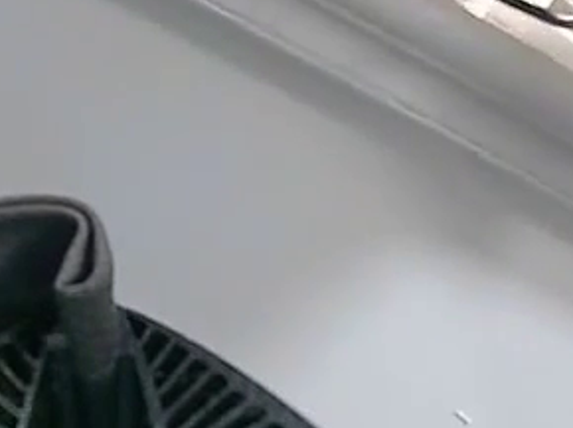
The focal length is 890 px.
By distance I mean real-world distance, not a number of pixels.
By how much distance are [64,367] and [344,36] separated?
0.415 ft

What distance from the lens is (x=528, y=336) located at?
294mm

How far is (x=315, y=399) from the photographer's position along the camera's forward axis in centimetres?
29.7

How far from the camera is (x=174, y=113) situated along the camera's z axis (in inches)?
9.68

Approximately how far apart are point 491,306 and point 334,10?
0.383 ft

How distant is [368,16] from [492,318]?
11.6 cm

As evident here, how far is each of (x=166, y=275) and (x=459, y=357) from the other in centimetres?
9.5

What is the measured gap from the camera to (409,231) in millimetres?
271

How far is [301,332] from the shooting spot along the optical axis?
0.284m

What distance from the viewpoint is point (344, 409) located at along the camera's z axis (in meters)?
0.300

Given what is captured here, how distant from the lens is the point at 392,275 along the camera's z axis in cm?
27.7

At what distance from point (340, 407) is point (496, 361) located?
0.050 m

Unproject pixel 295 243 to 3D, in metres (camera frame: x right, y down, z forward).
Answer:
(0.003, 0.009, 0.270)

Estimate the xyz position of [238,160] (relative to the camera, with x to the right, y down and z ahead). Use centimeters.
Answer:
(-1.4, -1.5, 25.5)

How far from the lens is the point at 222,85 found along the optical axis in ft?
0.799

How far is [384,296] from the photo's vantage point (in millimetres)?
281

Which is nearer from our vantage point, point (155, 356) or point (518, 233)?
point (155, 356)

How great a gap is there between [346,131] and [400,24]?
46mm

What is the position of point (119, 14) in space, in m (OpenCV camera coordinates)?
(-0.043, -0.052, 0.230)
